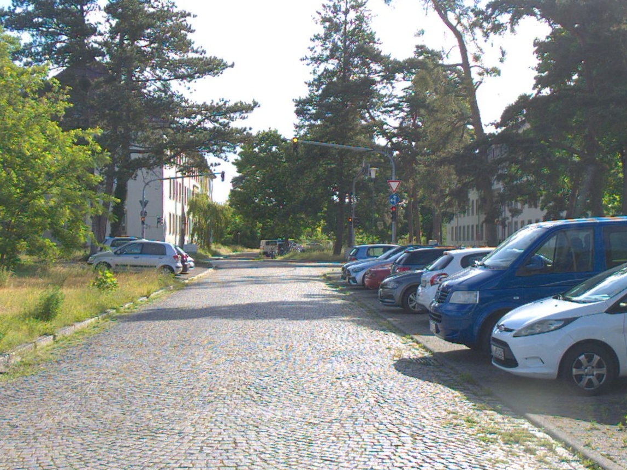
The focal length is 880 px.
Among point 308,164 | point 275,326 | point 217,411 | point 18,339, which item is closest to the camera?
point 217,411

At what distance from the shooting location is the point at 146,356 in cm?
1197

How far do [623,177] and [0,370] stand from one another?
142 feet

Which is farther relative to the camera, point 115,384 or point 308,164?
point 308,164

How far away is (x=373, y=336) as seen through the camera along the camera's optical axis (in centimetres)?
1506

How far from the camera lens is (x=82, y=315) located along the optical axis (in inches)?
662

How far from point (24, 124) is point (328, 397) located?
27.5 metres

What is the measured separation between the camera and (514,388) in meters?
10.0

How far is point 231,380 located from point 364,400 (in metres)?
1.61

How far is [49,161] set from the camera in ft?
105

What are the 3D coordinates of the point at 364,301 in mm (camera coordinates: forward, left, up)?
(24378, -1409, -1735)

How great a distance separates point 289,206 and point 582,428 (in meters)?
69.6

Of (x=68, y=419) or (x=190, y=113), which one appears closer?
(x=68, y=419)

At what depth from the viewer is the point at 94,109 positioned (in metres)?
51.3

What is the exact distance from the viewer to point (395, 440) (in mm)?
7057

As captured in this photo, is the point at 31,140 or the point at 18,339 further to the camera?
the point at 31,140

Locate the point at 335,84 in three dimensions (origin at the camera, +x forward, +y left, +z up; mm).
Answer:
(78290, -1875, 12663)

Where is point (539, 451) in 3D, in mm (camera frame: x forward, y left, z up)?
(7143, -1825, -1663)

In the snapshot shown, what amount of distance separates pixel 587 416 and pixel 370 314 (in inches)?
459

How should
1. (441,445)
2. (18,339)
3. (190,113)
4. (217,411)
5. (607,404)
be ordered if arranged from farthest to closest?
1. (190,113)
2. (18,339)
3. (607,404)
4. (217,411)
5. (441,445)

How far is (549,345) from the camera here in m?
9.85

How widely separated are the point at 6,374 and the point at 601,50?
1210 inches

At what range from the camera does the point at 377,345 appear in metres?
13.8
